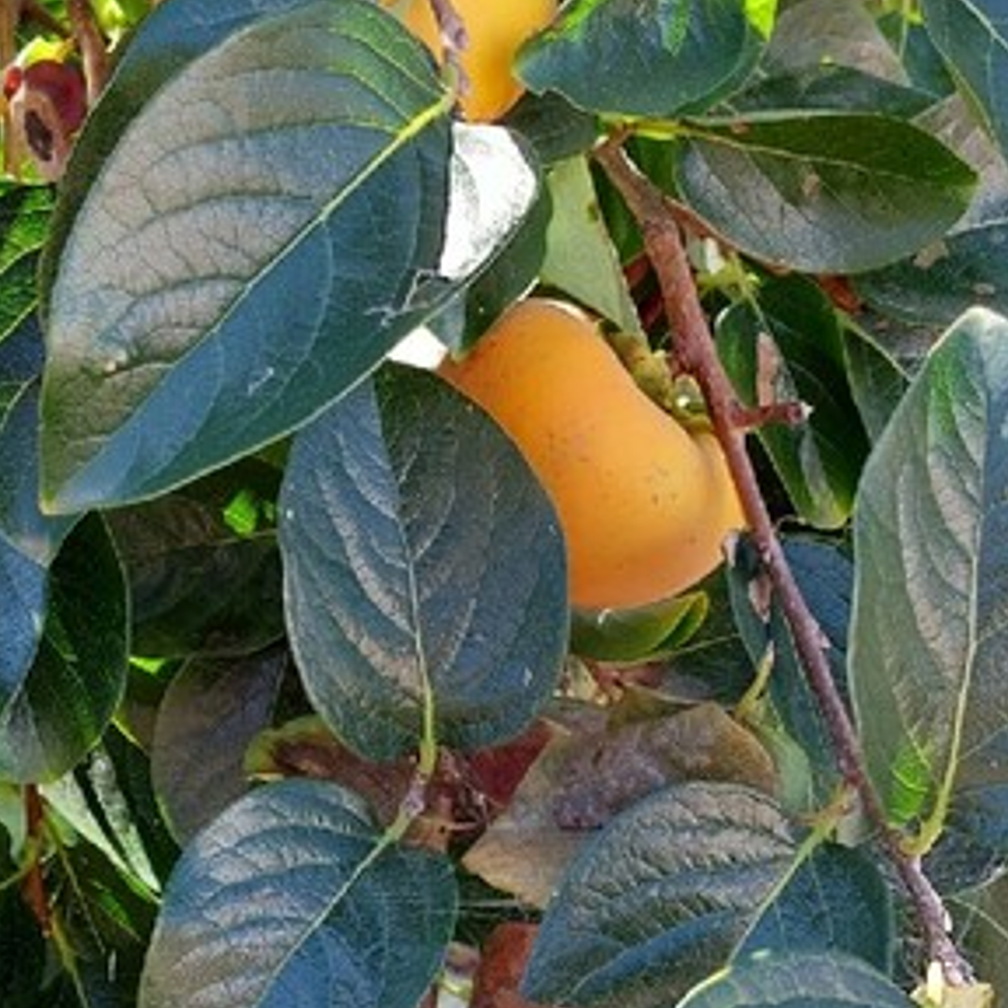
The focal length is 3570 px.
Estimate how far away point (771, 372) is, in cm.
77.1
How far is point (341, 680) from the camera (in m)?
0.673
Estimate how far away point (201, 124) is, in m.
0.582
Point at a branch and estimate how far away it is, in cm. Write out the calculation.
Location: (764, 533)
Edges: (610, 141), (953, 981)
Span in pixels = sqrt((953 - 610)^2 + (981 - 141)^2) = 907 px
Actual span ≈ 18.2 cm
Distance = focal length * actual span / span in pixels = 3570 * 18.2 / 907 = 71.6 cm
